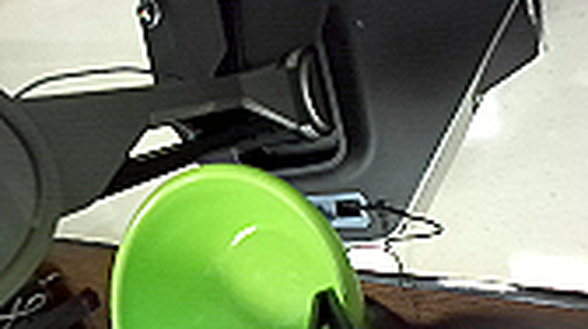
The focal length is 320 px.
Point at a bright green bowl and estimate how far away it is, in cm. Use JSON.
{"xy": [232, 253], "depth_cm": 19.0}
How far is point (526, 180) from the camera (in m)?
0.637
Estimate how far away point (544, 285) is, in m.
0.668
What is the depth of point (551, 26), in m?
0.553
